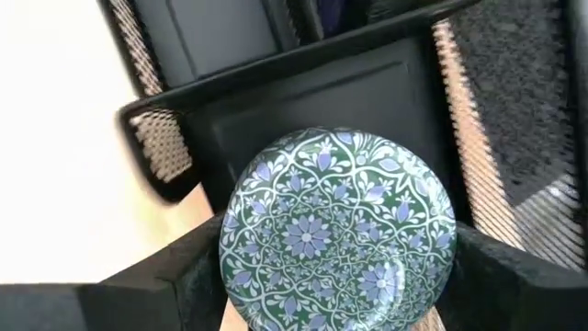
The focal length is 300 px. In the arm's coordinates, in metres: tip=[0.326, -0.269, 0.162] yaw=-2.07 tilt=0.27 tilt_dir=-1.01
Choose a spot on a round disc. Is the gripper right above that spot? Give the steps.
Round disc: pixel (335, 229)
Spot straight below the gripper: (324, 217)
Gap right in the picture: about -0.004 m
Gap up in the picture: about 0.005 m (as if seen from straight overhead; perspective puts the point's pixel below the landing spot)
Picture right, in the arm's axes = (cos(yaw), sin(yaw)) = (cos(-2.07), sin(-2.07)) = (-0.479, -0.878)
Picture up, in the arm's axes = (-sin(yaw), cos(yaw)) = (0.878, -0.479)
Move = gap right * picture right + gap up * picture up = -0.004 * (-0.479, -0.878) + 0.005 * (0.878, -0.479) = (0.006, 0.001) m
Target = tip + move = (0.326, -0.269) + (0.006, 0.001) = (0.332, -0.268) m
Distance to move = sqrt(0.006^2 + 0.001^2) = 0.006 m
Lined up (within 0.02 m)? 0.006 < 0.02, so yes
